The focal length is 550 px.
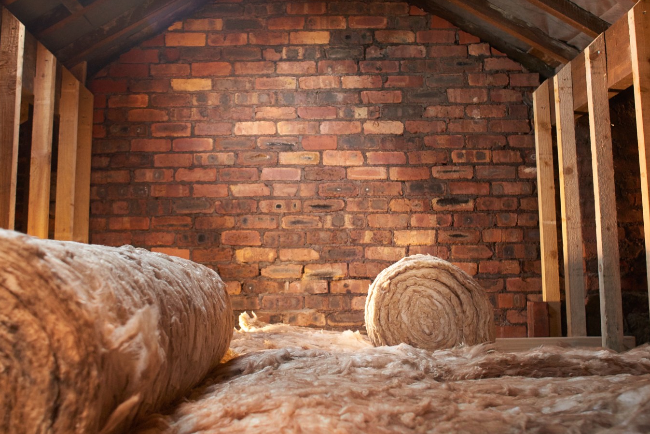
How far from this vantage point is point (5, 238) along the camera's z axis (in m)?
0.87

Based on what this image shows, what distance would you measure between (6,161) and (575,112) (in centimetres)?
310

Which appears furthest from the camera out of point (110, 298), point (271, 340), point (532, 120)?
point (532, 120)

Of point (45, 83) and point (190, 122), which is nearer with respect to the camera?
point (45, 83)

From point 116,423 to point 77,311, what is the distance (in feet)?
0.69

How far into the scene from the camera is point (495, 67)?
3.75 meters

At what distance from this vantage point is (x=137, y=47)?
12.2 feet

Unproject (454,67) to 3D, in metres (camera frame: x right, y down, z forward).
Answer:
(0.88, -1.02, 3.76)

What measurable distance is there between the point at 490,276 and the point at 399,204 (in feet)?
2.39

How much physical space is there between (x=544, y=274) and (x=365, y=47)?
187 centimetres

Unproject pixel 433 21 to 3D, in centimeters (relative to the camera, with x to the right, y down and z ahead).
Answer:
(74, -135, 379)

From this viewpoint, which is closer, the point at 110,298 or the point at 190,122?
the point at 110,298

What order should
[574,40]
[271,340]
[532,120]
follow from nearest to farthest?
[271,340] < [574,40] < [532,120]

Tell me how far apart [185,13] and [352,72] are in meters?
1.23

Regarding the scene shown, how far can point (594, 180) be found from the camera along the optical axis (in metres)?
2.89

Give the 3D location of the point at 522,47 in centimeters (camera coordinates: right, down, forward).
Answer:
(127, -109, 357)

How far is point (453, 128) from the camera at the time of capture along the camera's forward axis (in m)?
3.71

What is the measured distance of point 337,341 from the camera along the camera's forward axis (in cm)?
271

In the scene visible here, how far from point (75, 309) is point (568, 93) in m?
3.16

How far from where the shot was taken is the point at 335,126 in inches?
145

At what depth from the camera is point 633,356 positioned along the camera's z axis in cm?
181

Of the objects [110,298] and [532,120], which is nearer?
[110,298]

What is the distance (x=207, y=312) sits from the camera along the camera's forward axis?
1647mm
